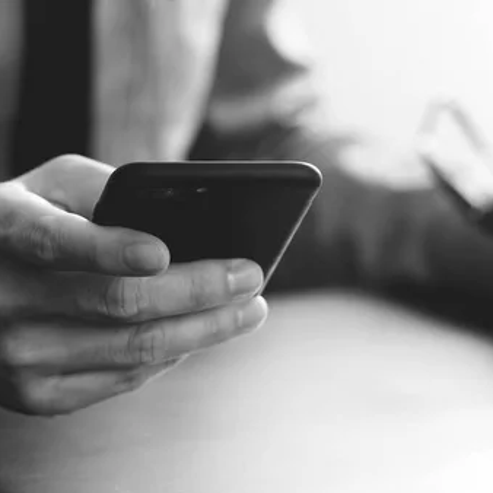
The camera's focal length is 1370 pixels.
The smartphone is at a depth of 19.5 in.
